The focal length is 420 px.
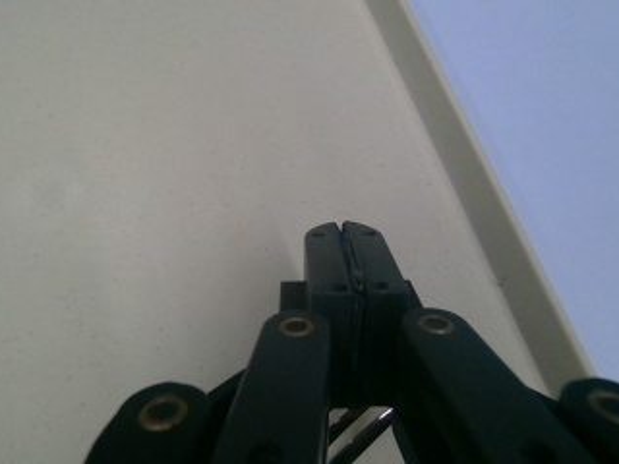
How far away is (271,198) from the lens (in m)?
0.14

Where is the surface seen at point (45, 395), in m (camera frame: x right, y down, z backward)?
(-0.069, 0.043, -0.108)

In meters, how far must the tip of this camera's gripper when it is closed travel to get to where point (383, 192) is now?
0.04

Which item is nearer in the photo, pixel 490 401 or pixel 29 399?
pixel 490 401

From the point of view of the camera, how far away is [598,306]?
0.14 metres

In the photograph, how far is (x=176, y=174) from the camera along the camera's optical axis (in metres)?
0.14

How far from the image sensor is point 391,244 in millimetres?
137

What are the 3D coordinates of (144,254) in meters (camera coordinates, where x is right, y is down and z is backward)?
(-0.049, 0.007, -0.125)

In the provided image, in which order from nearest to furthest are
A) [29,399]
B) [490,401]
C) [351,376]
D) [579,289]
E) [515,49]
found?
[490,401]
[351,376]
[29,399]
[579,289]
[515,49]

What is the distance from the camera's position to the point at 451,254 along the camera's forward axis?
0.14 m

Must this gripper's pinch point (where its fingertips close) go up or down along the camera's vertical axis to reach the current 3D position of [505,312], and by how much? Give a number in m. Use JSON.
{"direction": "down", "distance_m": 0.019}

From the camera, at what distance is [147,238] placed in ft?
0.41

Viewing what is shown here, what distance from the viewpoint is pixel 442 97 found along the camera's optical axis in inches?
5.82

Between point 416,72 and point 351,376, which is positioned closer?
point 351,376

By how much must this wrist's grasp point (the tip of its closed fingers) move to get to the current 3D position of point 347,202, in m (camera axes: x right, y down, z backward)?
(0.005, -0.016, -0.028)

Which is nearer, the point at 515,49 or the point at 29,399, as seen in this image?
the point at 29,399

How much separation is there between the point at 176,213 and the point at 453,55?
129 millimetres

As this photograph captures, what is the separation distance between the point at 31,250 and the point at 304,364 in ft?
0.33

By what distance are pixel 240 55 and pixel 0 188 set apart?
3.58 inches

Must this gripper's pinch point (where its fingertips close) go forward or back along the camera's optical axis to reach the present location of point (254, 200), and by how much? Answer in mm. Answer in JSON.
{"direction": "forward", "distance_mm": 23}

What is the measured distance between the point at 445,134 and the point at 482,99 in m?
0.04

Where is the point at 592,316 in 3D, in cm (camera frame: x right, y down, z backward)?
(9.6, 2.8, -14.2)

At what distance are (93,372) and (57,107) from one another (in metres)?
0.09

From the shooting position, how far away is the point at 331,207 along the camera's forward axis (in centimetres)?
13.9

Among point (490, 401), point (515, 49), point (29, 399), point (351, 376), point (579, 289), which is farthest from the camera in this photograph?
point (515, 49)

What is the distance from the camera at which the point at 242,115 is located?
14.6 centimetres

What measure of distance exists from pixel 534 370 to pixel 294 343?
97 millimetres
